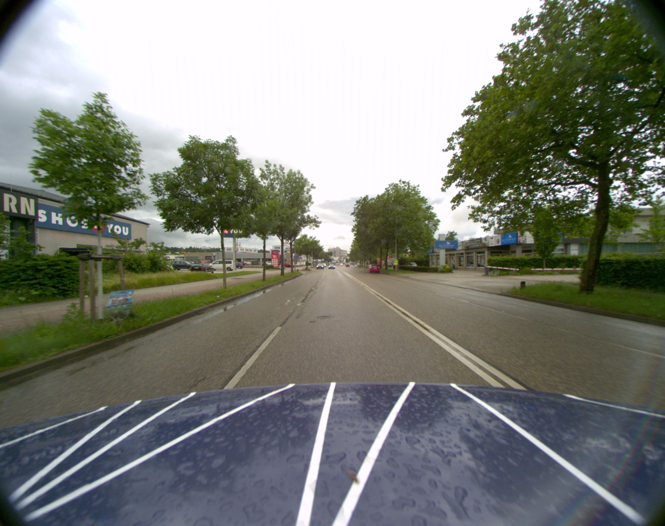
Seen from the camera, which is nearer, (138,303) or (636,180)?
(138,303)

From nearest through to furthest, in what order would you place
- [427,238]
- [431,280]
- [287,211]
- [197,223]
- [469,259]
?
[197,223] < [287,211] < [431,280] < [427,238] < [469,259]

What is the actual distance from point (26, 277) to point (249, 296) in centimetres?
826

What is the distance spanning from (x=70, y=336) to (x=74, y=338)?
28 cm

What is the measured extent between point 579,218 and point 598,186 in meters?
1.89

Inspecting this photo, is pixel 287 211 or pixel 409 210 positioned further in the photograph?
pixel 409 210

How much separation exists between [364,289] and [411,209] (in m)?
24.7

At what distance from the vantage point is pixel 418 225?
114ft

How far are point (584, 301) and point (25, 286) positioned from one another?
20.9 meters

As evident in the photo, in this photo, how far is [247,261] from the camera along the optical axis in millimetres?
65601

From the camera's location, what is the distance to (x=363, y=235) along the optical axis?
41243mm

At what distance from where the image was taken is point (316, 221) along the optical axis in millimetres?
32872

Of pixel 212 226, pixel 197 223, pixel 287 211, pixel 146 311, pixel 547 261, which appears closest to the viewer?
pixel 146 311

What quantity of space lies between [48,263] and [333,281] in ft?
53.1

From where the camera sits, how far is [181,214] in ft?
32.8

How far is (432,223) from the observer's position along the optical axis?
37869mm

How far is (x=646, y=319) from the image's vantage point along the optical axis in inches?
263

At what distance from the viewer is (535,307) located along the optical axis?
30.3 feet

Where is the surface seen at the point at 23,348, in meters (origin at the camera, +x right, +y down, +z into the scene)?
(-5.55, 1.47, 4.17)

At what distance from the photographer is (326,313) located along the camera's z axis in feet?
25.7

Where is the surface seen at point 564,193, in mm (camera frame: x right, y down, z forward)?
(12274, -3812, 12411)

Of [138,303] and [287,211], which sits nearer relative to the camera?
[138,303]

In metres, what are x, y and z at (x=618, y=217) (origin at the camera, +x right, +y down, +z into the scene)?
(14.05, -2.37, 11.52)
